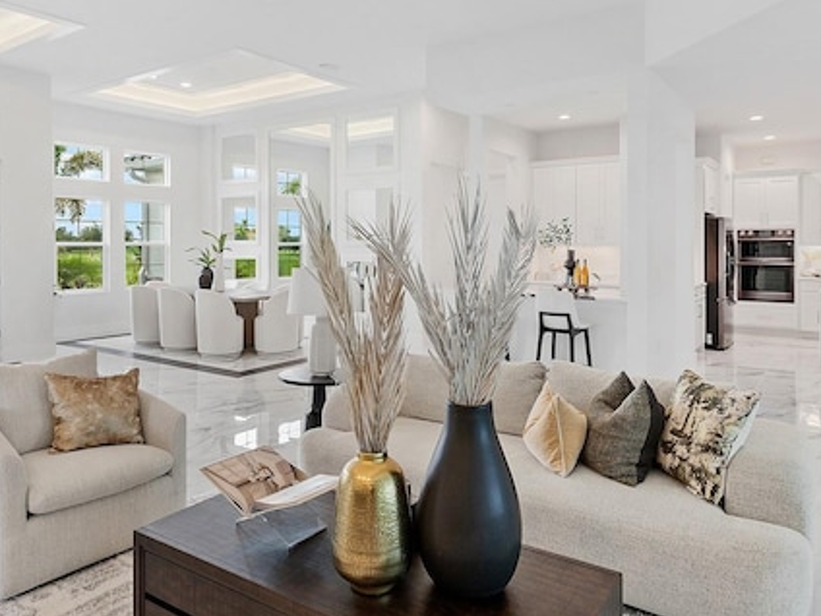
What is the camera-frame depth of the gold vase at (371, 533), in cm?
167.5
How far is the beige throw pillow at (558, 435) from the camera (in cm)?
277.1
